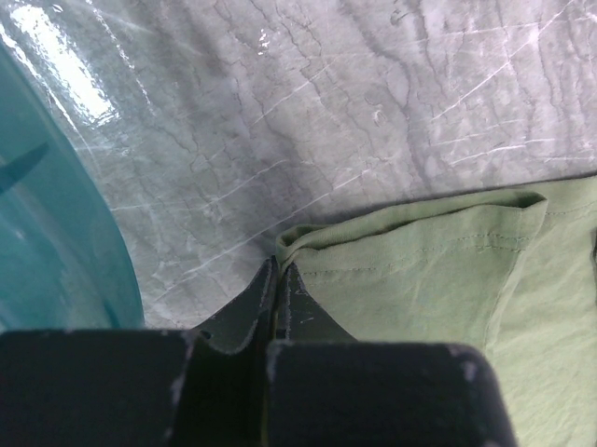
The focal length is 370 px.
<question>How far is the spot at pixel x=162, y=34 from me, looking through this camera in mm? Roughly is fine.</question>
<answer>about 114 millimeters</answer>
<question>How far is the spot at pixel x=280, y=184 from me, looking through this camera in mm? Roughly is fine.</question>
<answer>about 146 millimeters</answer>
<question>How far is the spot at pixel x=514, y=82 from me, looking through this camera in mm? Roughly is fine.</question>
<answer>about 145 millimeters</answer>
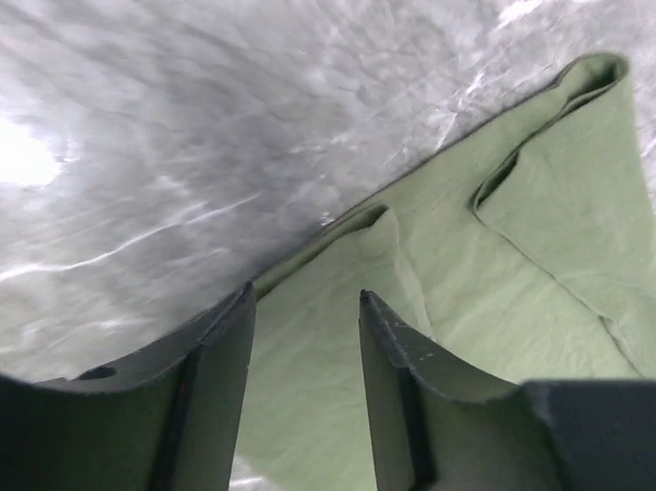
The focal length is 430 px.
<question>How far is the spot at pixel x=339, y=117 from me, looking through this camera in mm? Roughly is fine.</question>
<answer>about 171 millimeters</answer>
<question>How far is the spot at pixel x=146, y=221 from me, looking through this camera in mm? Roughly is fine.</question>
<answer>about 162 millimeters</answer>
<question>How far is the spot at pixel x=318, y=149 from me, looking through this camera in mm? Roughly is fine.</question>
<answer>about 174 millimeters</answer>
